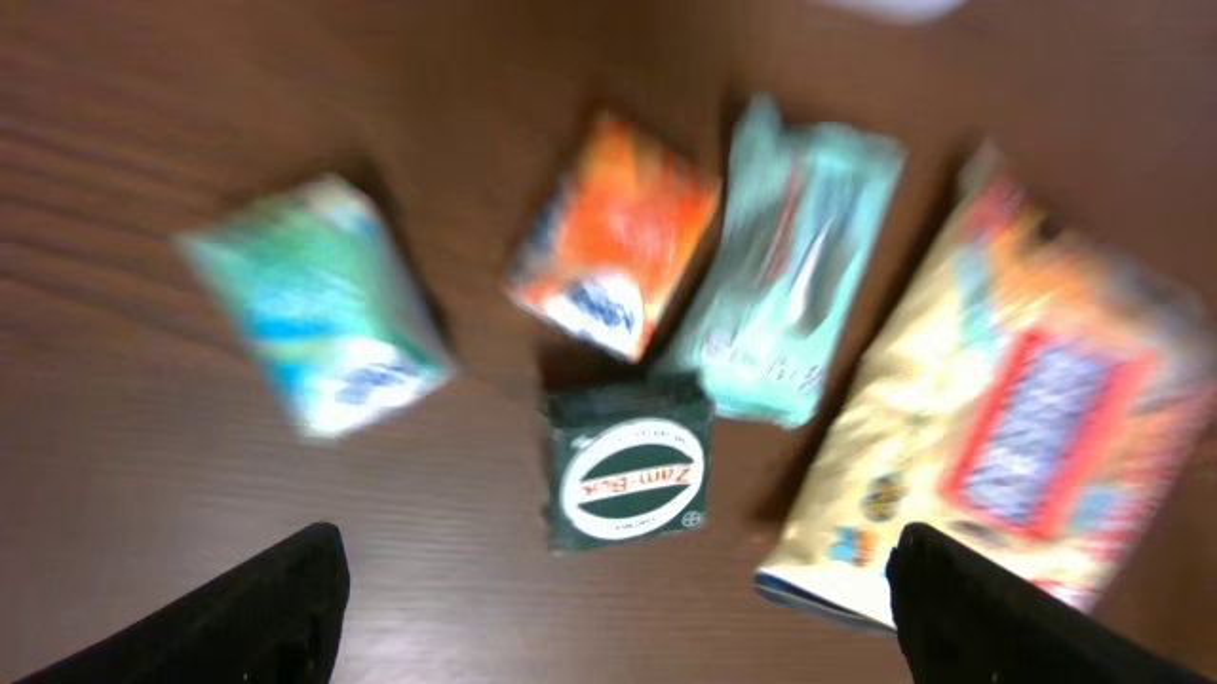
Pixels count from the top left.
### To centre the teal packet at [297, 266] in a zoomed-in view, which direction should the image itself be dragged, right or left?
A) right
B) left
A) right

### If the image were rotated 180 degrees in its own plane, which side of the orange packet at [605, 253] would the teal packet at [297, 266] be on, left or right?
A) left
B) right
B) right

